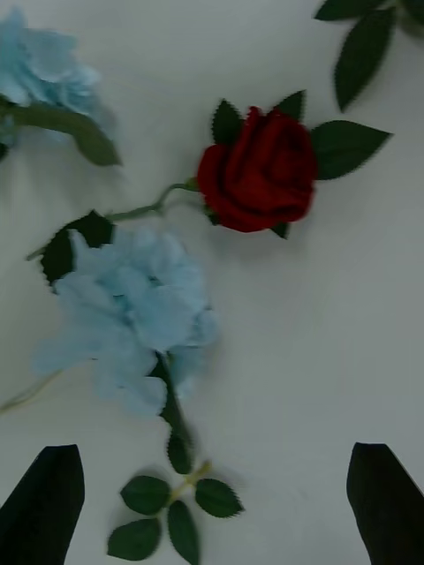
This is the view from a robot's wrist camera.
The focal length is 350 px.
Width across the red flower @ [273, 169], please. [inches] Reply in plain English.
A grasp on the red flower @ [273, 169] requires a jaw opening of about 3.4 inches.

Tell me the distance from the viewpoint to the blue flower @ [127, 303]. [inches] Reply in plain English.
Relative to the camera, the blue flower @ [127, 303] sits at a depth of 8.7 inches.

